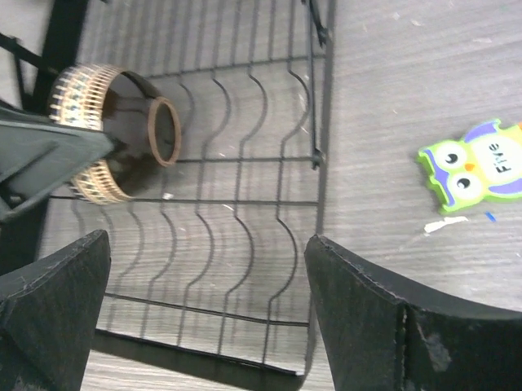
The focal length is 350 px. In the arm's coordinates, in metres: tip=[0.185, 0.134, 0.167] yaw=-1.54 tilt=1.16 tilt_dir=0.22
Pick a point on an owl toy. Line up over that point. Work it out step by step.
Owl toy: pixel (488, 163)
Going straight down, the gripper lands at: (287, 264)
Error right in the picture: about 0.142 m
Error up in the picture: about 0.062 m
Picture right, in the arm's axes = (cos(yaw), sin(yaw)) = (cos(-1.54), sin(-1.54)) = (0.031, -1.000)
Picture up, in the arm's axes = (-sin(yaw), cos(yaw)) = (1.000, 0.031)
Move = error right * picture right + error up * picture up = 0.142 * (0.031, -1.000) + 0.062 * (1.000, 0.031) = (0.066, -0.140) m
Goal = tip + move = (0.185, 0.134) + (0.066, -0.140) = (0.251, -0.006) m
Length of the move = sqrt(0.066^2 + (-0.140)^2) = 0.155 m
Already lined up (within 0.02 m)? 0.155 >= 0.02, so no
